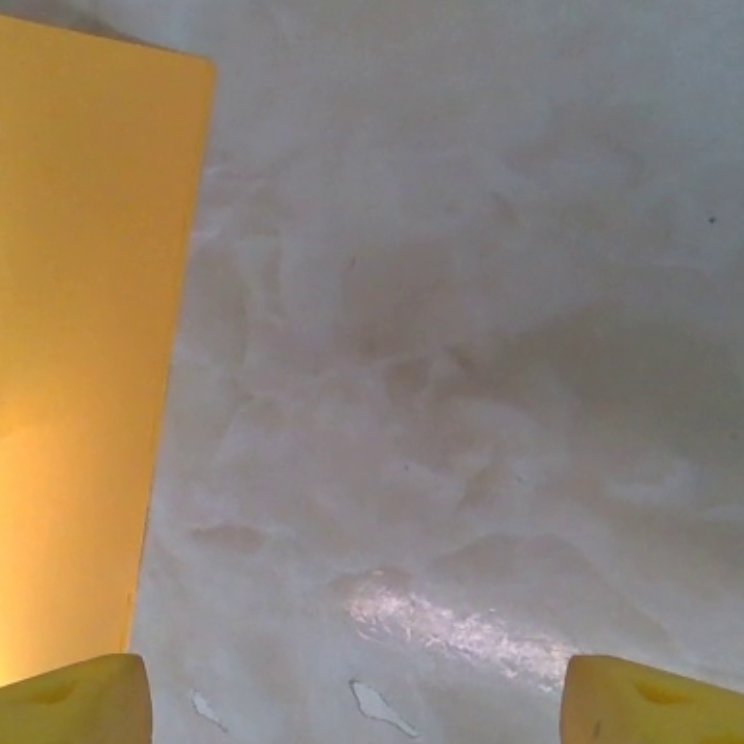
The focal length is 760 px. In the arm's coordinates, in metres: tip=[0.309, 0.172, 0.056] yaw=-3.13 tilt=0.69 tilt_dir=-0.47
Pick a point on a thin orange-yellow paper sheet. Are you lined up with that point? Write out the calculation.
Thin orange-yellow paper sheet: at (47, 147)
Spot straight below the gripper: (515, 579)
Offset right in the picture ~ -0.115 m
Offset up in the picture ~ 0.083 m
Picture right, in the arm's axes = (cos(yaw), sin(yaw)) = (cos(-3.13), sin(-3.13)) = (-1.000, -0.012)
Picture up, in the arm's axes = (-sin(yaw), cos(yaw)) = (0.012, -1.000)
Move = offset right * picture right + offset up * picture up = -0.115 * (-1.000, -0.012) + 0.083 * (0.012, -1.000) = (0.116, -0.082) m
New position = tip + move = (0.309, 0.172) + (0.116, -0.082) = (0.425, 0.090) m
Distance to move = sqrt(0.116**2 + (-0.082)**2) = 0.142 m
Lined up (within 0.02 m)? 0.142 >= 0.02, so no
